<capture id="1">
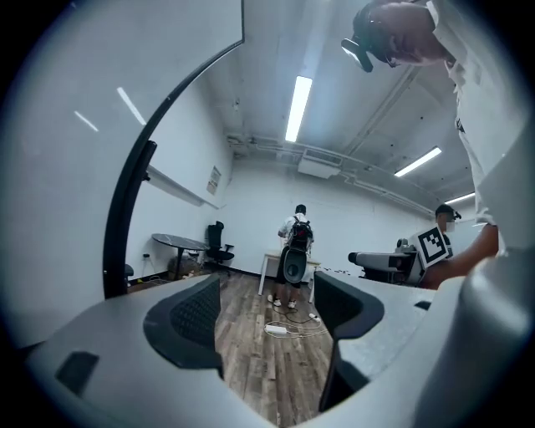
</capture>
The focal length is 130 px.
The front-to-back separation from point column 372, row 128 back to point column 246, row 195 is 1.6 m.
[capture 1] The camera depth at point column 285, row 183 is 3.6 m.
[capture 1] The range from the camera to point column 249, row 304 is 1.7 m.
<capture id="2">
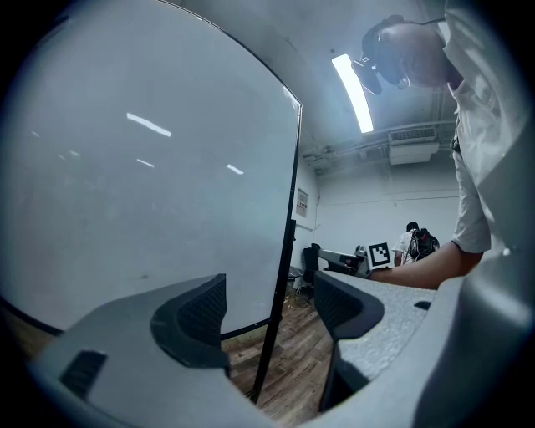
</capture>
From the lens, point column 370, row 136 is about 1.9 m away.
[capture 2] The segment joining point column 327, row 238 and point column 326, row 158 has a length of 2.0 m.
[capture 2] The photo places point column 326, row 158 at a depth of 2.9 m.
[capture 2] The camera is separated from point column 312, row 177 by 3.2 m.
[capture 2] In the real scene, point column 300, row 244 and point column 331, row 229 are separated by 0.9 m, point to point.
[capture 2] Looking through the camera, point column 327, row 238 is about 2.9 m away.
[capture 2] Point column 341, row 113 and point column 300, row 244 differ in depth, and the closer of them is point column 341, row 113.
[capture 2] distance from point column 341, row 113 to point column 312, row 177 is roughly 1.7 m
